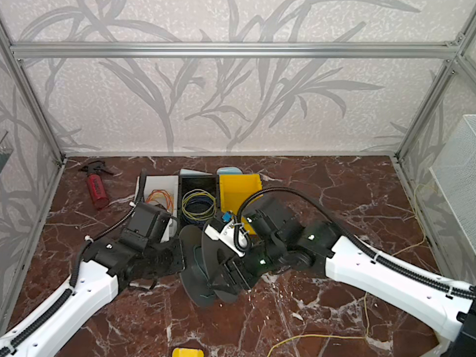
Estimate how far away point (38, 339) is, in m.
0.442
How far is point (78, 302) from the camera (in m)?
0.490
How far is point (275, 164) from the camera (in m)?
1.212
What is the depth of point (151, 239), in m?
0.635
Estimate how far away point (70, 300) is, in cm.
48.8
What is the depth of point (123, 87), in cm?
107.9
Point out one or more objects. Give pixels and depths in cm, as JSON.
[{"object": "yellow and blue cable coil", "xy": [199, 206], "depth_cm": 108.6}]
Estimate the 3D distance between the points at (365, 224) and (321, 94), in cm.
41.3
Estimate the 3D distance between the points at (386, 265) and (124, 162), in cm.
92.5
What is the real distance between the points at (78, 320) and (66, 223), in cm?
62.4
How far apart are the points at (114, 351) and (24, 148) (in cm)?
64.5
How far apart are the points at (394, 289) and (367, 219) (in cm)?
62.7
